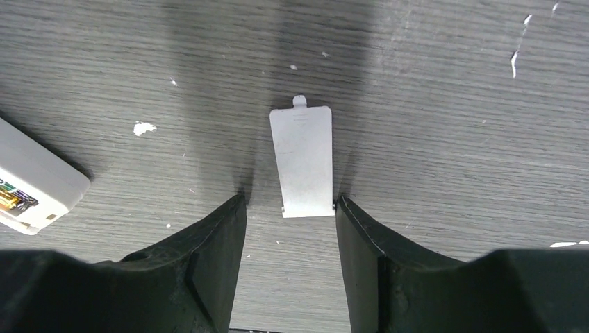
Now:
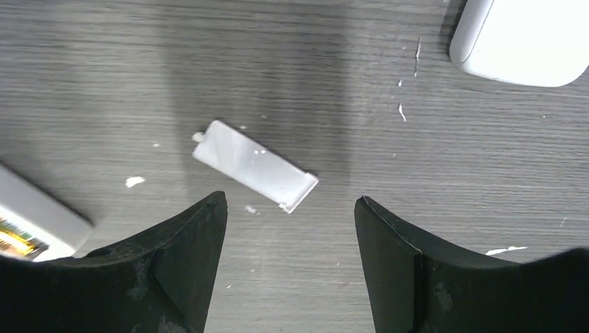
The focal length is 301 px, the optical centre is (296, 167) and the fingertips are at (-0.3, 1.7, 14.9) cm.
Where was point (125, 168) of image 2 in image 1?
[132, 111]
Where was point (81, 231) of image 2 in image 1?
[78, 186]
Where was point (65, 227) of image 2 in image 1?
[58, 183]
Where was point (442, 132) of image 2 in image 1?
[558, 96]
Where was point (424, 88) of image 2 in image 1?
[559, 30]
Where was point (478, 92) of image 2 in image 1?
out of view
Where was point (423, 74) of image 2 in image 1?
[566, 8]
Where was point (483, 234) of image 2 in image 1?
[557, 224]
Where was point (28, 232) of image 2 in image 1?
[10, 183]
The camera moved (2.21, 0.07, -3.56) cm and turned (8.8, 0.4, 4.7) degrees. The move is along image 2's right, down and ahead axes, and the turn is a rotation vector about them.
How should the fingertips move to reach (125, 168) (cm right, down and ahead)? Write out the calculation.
Same point in image 1: (132, 111)
Lens distortion: small
Without the rotation = (132, 111) rotated by (-8.8, -0.4, -4.7) degrees = (129, 171)
Shift in x = 129 - 125 = 4 px, too small to triangulate
Estimated depth ≈ 15.7 cm
Right of the camera = (x - centre x) · depth / focal length = (125 - 296) · 15.7 / 301 = -8.9 cm
Down from the camera = (y - centre y) · depth / focal length = (168 - 167) · 15.7 / 301 = 0.1 cm
From the fingertips = (right, down, depth) - fingertips = (-8.9, 0.1, 15.7) - (-0.3, 1.7, 14.9) = (-8.6, -1.6, 0.8) cm
Would the fingertips close on that exact spot? no
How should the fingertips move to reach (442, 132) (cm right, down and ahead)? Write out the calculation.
Same point in image 1: (558, 96)
Lens distortion: small
Without the rotation = (558, 96) rotated by (-8.8, -0.4, -4.7) degrees = (542, 123)
Shift in x = 542 - 442 = 100 px
Pixels from centre = 542 - 296 = 246 px
Depth = (focal length · move right - pixels from centre · move ahead) / shift = (301 · 2.21 - 246 · (-3.56)) / 100 = (665.21 - (-875.76)) / 100 = 1540.97 / 100 = 15.4 cm
Right of the camera = (x - centre x) · depth / focal length = (442 - 296) · 15.4 / 301 = 7.5 cm
Down from the camera = (y - centre y) · depth / focal length = (132 - 167) · 15.4 / 301 = -1.8 cm
From the fingertips = (right, down, depth) - fingertips = (7.5, -1.8, 15.4) - (-0.3, 1.7, 14.9) = (7.8, -3.5, 0.5) cm
Would the fingertips close on that exact spot? no
